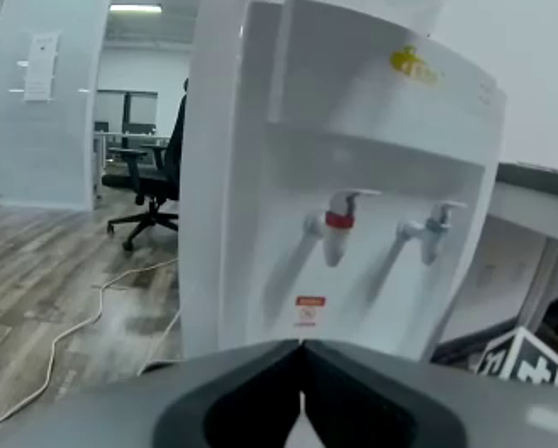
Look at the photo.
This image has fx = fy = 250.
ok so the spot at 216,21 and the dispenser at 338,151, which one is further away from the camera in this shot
The spot at 216,21.
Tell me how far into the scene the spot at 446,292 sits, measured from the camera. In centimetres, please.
28.1 centimetres.
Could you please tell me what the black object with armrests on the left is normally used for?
Sitting on, usually at a desk.
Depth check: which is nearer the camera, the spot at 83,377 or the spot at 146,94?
The spot at 83,377.
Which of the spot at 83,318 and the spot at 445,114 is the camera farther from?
The spot at 83,318.
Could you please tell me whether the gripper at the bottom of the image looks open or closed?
It looks mostly closed.
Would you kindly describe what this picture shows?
A white water dispenser with two taps stands in front of a gripper in an office, with a black swivel chair and a white cable on the wood-look floor to the left.
